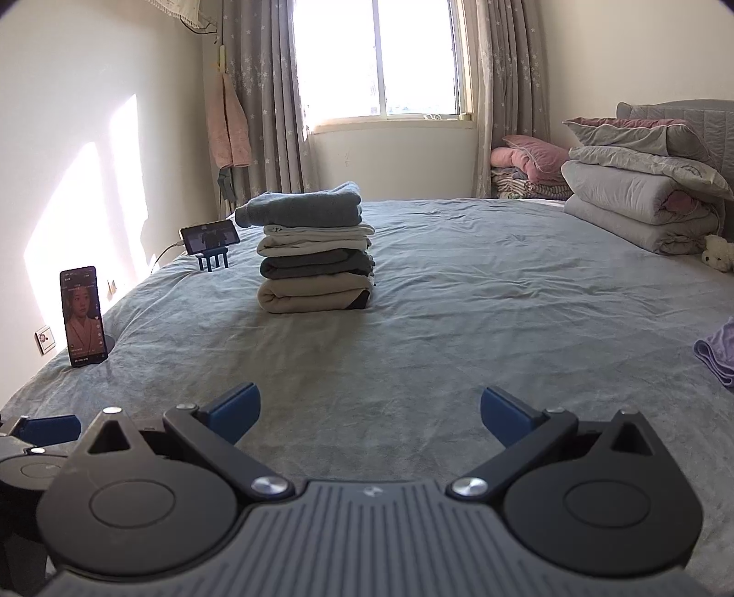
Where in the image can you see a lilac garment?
(718,352)

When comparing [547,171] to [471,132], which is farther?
[471,132]

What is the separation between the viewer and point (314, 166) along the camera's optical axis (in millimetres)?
2393

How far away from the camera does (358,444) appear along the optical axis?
0.976 ft

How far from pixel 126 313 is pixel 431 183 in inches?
92.70

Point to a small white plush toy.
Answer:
(718,260)

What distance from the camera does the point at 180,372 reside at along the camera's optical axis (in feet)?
1.333

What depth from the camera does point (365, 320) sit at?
52.5 cm

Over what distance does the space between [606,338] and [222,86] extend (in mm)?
2574

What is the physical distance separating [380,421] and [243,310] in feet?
1.152

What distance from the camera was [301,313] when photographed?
55.4cm

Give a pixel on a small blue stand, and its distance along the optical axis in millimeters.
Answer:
[214, 262], 837 millimeters

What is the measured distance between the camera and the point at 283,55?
1907mm

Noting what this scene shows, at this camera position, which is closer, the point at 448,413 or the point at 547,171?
the point at 448,413

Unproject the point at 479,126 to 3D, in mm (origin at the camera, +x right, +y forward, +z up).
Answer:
(828, 2250, 1351)

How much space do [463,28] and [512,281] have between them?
2.546 metres

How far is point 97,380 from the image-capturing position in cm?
37.0

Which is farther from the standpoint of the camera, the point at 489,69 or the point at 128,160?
the point at 489,69

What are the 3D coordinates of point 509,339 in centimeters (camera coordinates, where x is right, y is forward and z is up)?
(19.4, 44.5, -4.9)

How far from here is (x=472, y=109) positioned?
227.9 cm
